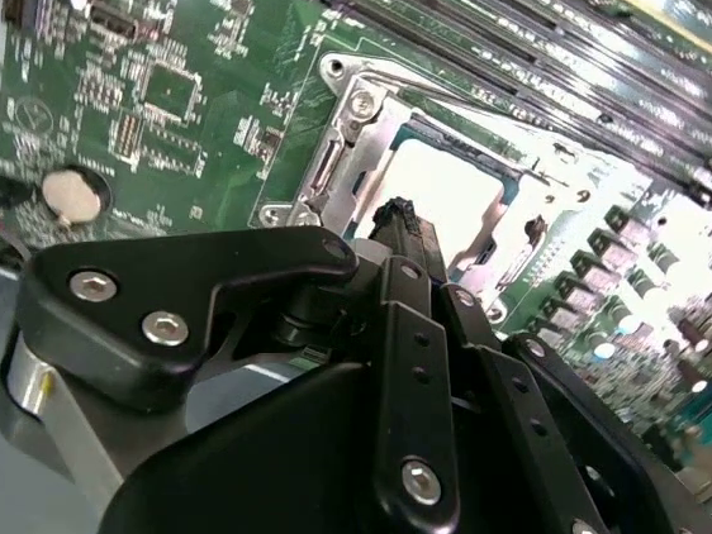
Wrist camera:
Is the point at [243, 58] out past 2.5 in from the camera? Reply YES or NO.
YES
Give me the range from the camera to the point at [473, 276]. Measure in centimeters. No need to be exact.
about 17 cm
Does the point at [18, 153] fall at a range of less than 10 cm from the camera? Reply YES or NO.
NO
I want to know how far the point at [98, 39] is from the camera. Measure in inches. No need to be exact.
about 6 in
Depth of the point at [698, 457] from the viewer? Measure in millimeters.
about 214 mm
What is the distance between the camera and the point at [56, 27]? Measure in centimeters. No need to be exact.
about 16 cm
